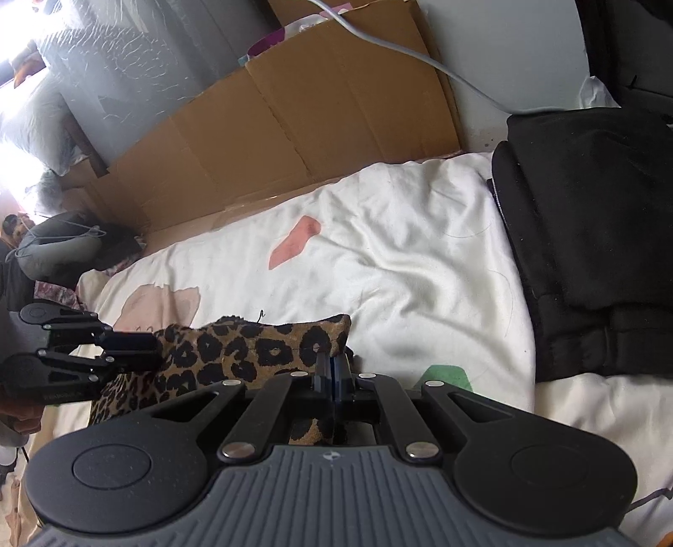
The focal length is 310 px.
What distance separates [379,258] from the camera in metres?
0.27

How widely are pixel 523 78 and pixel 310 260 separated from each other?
0.33 m

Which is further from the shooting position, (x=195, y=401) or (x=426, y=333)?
(x=426, y=333)

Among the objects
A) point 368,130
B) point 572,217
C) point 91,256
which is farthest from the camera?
point 91,256

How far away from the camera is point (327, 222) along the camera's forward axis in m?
0.34

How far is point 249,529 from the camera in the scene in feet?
0.12

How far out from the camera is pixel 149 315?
0.38 metres

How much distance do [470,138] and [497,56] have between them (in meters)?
0.12

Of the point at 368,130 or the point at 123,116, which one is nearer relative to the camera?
the point at 368,130

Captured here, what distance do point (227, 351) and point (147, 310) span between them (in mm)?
281

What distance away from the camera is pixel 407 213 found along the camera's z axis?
11.02 inches

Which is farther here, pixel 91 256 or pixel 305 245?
pixel 91 256

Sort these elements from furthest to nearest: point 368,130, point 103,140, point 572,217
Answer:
1. point 103,140
2. point 368,130
3. point 572,217

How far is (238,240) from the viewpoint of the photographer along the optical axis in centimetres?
40.8

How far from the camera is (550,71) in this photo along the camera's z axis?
0.760 feet

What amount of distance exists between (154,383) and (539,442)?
0.796ft

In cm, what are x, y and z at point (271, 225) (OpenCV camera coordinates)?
(-7.8, -7.5, 39.2)

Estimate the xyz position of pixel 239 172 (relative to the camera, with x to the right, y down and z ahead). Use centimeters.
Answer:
(-15.7, -18.8, 48.9)

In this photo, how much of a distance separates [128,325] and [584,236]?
531 millimetres

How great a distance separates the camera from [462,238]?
241 millimetres

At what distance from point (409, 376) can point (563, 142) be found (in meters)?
0.23

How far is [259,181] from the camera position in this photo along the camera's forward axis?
19.36 inches

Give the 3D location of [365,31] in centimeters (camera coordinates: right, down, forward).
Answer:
(3.5, -27.0, 25.3)
